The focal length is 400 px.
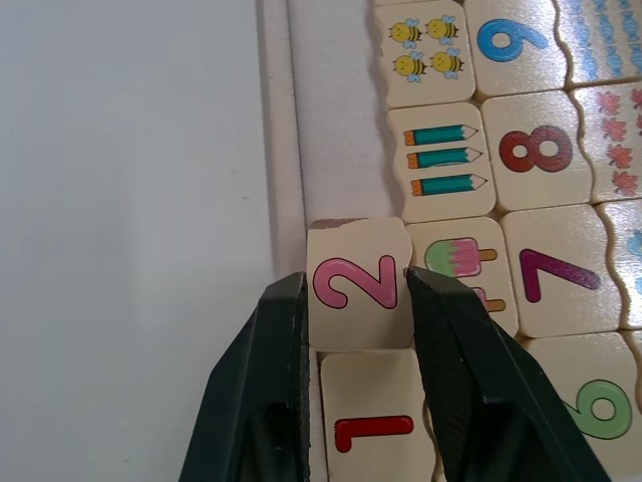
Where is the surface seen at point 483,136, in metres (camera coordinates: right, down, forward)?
(0.050, -0.032, 0.120)

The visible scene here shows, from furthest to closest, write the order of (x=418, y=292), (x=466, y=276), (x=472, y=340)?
1. (x=466, y=276)
2. (x=418, y=292)
3. (x=472, y=340)

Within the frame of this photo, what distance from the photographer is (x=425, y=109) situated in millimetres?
123

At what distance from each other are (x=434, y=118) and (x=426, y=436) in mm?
92

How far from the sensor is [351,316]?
0.10 meters

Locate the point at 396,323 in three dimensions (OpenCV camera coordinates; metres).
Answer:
(0.019, 0.020, 0.098)

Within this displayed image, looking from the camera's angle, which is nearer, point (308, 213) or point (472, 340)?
point (472, 340)

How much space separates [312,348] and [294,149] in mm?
61

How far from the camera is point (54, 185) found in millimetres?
131

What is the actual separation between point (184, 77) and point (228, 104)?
0.02 metres

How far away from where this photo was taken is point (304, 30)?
0.13m

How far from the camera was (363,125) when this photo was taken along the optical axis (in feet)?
0.41

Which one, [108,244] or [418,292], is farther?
[108,244]

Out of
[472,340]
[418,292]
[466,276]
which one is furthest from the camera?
[466,276]

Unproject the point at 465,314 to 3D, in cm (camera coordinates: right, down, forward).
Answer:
(2.7, 1.4, 7.4)

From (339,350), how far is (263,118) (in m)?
0.08

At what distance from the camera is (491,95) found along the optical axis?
12.2 centimetres

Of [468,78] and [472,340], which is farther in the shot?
[468,78]

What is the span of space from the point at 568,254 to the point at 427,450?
2.67 inches

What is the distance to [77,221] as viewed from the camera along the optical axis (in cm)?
12.8

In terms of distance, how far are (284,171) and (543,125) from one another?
0.265ft

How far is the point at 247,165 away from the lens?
127mm

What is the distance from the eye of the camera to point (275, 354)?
0.07 m
